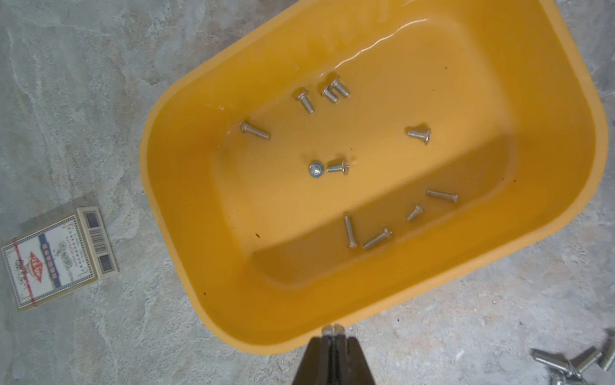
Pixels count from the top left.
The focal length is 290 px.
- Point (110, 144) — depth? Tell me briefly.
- 0.272m from the camera.
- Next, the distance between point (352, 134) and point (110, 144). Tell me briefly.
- About 0.212m.
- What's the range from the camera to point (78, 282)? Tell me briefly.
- Maybe 0.265m.
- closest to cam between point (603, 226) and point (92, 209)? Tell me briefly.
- Point (603, 226).
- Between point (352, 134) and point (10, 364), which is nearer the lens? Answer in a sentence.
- Point (352, 134) is in front.
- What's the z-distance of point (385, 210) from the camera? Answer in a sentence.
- The camera is 0.210m from point (385, 210).
